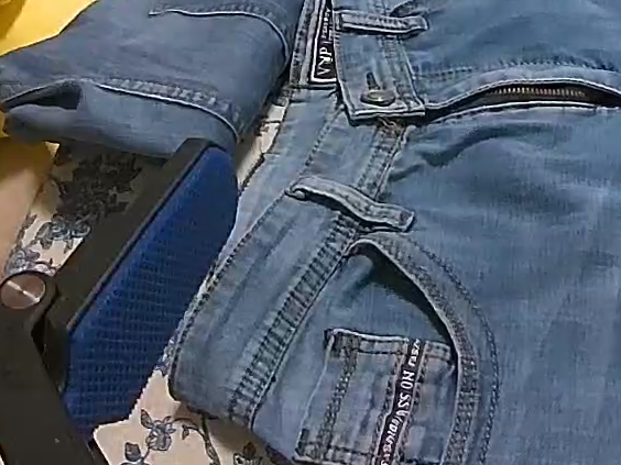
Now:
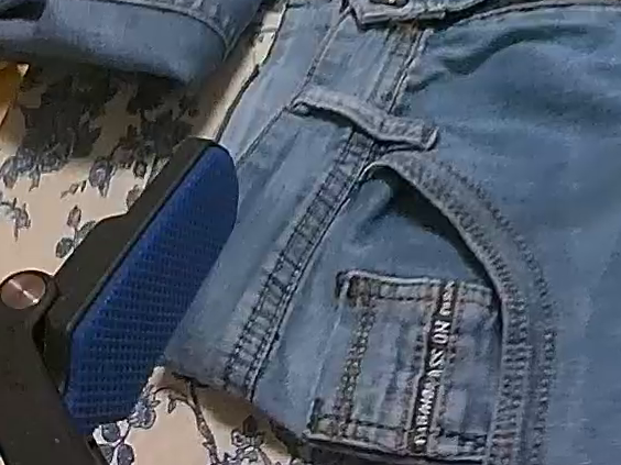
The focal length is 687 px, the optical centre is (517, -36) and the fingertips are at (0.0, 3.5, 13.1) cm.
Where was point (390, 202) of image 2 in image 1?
[371, 274]
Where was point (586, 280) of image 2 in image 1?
[529, 344]
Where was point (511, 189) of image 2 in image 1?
[473, 266]
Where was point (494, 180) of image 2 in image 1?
[460, 258]
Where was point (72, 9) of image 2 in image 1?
[104, 102]
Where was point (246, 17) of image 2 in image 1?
[253, 111]
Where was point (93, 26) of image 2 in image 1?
[122, 118]
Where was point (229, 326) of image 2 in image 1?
[235, 369]
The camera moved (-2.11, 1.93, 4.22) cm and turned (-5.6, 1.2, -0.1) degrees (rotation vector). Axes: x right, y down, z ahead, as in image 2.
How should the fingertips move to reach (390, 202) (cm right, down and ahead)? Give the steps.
Same point in image 1: (371, 274)
Lens distortion: too large to triangulate
Estimated depth ≈ 21.9 cm
Right of the camera ≈ -4.3 cm
Down from the camera ≈ 8.1 cm
Offset = (right, down, depth) - fingertips = (-4.3, 8.1, 21.9) - (0.0, 3.5, 13.1) = (-4.3, 4.6, 8.8) cm
Is that point where the fingertips would close? no
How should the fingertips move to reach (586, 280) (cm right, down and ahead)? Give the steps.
Same point in image 1: (529, 344)
Lens distortion: noticeable, but triangulation still works here
Corrected for the turn = (529, 344) rotated by (5.6, -1.2, 0.1) degrees = (514, 261)
Parallax in x = 514 - 586 = -72 px
Pixels from centre = 514 - 517 = -3 px
Depth = (focal length × move right - pixels from centre × move ahead) / parallax = (687 × (-2.11) - (-3) × 4.22) / (-72) = (-1449.57 - (-12.66)) / (-72) = -1436.91 / (-72) = 20.0 cm
Right of the camera ≈ 2.2 cm
Down from the camera ≈ 10.0 cm
Offset = (right, down, depth) - fingertips = (2.2, 10.0, 20.0) - (0.0, 3.5, 13.1) = (2.2, 6.5, 6.9) cm
Is that point where the fingertips would close? no
